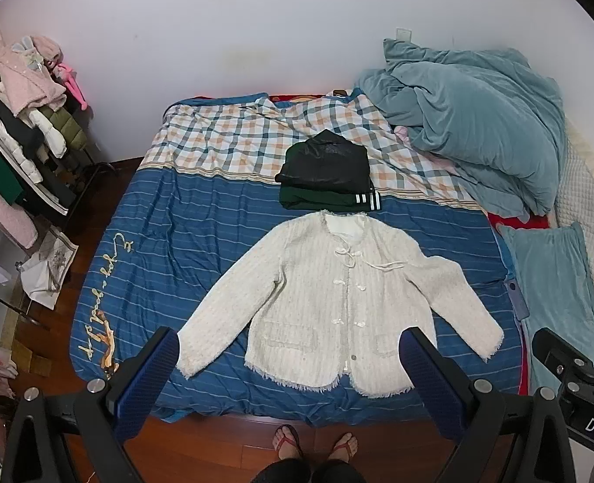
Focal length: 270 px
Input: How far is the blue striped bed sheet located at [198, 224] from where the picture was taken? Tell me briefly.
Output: Approximately 84.1 centimetres.
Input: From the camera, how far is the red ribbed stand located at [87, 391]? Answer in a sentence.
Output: I can't tell, because I don't see any red ribbed stand.
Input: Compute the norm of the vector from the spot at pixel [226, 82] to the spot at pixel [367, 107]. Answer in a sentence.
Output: The distance is about 76.4 centimetres.
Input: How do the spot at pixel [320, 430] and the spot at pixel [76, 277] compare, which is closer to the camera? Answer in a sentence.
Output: The spot at pixel [320, 430] is closest.
